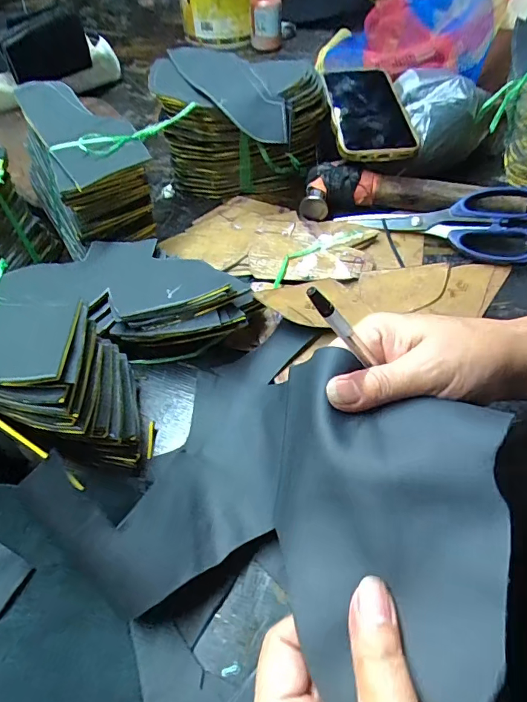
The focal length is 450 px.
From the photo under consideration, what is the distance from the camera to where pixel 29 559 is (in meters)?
0.263

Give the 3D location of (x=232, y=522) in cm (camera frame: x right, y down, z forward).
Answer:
(-1.9, 10.7, 27.9)

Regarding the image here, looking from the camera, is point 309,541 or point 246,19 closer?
point 309,541

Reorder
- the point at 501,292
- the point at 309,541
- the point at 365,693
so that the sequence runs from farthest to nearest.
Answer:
the point at 501,292 > the point at 309,541 > the point at 365,693

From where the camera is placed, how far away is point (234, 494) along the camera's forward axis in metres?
0.293

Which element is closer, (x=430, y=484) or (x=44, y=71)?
(x=430, y=484)

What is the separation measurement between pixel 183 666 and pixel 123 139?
1.334 feet

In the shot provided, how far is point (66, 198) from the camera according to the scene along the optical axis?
1.222 ft

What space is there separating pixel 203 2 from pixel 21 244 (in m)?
0.572

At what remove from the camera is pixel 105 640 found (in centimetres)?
24.9

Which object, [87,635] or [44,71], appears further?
[44,71]

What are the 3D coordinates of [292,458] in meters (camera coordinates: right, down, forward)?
(0.016, 0.058, 0.245)

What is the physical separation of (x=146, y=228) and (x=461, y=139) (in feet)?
1.152

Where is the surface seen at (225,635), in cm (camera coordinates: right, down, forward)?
(-2.2, 16.2, 25.7)

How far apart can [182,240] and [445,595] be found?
386mm

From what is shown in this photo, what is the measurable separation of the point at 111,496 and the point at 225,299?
15.9cm

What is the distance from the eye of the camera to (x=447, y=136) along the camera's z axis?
478mm

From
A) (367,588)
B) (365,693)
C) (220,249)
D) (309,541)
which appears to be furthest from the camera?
(220,249)

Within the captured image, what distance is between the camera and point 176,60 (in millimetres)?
492

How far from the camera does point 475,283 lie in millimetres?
414

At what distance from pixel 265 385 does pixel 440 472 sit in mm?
162

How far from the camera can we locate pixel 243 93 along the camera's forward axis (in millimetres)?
449

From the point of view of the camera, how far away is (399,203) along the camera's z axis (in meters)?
0.474
